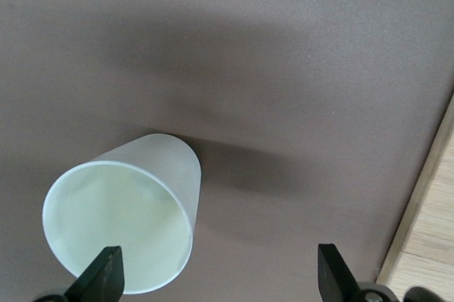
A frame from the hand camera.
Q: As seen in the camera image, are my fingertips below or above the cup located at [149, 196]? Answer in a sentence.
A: The fingertips appear below the cup located at [149, 196] in the camera image.
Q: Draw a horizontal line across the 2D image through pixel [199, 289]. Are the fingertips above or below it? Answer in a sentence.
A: The fingertips appear above pixel [199, 289] in the 2D image.
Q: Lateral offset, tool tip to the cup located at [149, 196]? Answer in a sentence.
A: With respect to the gripper tips, the lateral displacement of the cup located at [149, 196] is 5.6 cm to the left.
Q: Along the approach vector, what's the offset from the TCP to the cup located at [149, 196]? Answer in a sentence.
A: The approach depth from the fingertips to the cup located at [149, 196] is about 7.9 cm.
